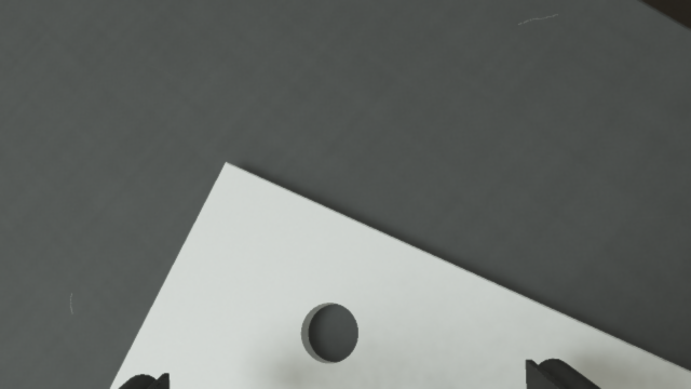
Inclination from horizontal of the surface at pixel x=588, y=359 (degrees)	0 degrees
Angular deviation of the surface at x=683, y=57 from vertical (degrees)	90 degrees
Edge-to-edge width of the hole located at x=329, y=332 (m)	0.018 meters
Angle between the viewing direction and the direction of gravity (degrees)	18 degrees
